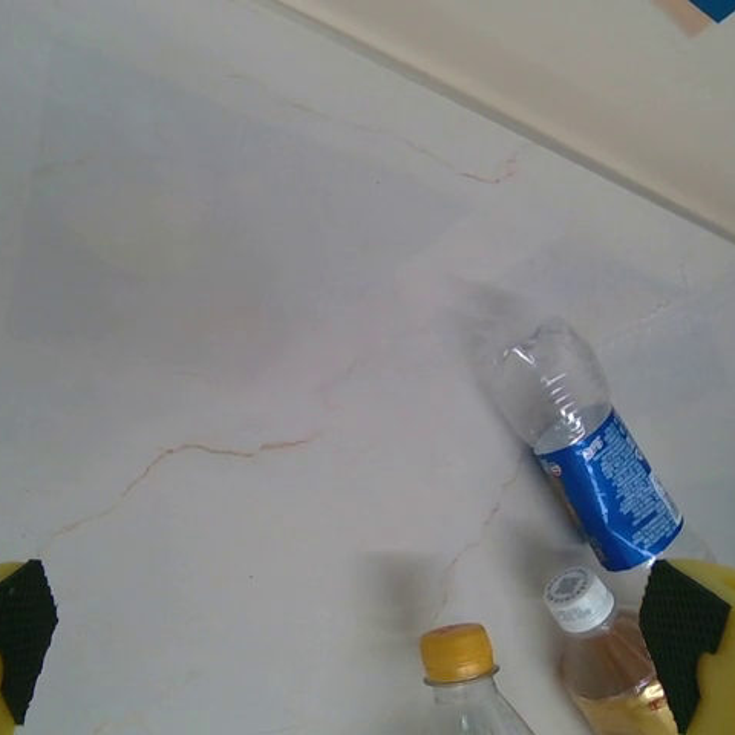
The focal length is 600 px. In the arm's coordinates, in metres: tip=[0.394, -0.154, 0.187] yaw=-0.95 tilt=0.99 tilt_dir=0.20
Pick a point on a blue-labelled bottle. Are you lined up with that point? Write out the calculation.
Blue-labelled bottle: pixel (593, 458)
Where the gripper would land, going straight down: (108, 618)
Gap right in the image ~ 0.228 m
Gap up in the image ~ 0.079 m
Image right, in the arm's axes = (cos(yaw), sin(yaw)) = (cos(-0.95), sin(-0.95)) = (0.582, -0.813)
Image up, in the arm's axes = (-sin(yaw), cos(yaw)) = (0.813, 0.582)
Move = gap right * image right + gap up * image up = 0.228 * (0.582, -0.813) + 0.079 * (0.813, 0.582) = (0.197, -0.139) m
New position = tip + move = (0.394, -0.154) + (0.197, -0.139) = (0.591, -0.293) m
Length of the move = sqrt(0.197**2 + (-0.139)**2) = 0.241 m
Lined up (within 0.02 m)? 0.241 >= 0.02, so no
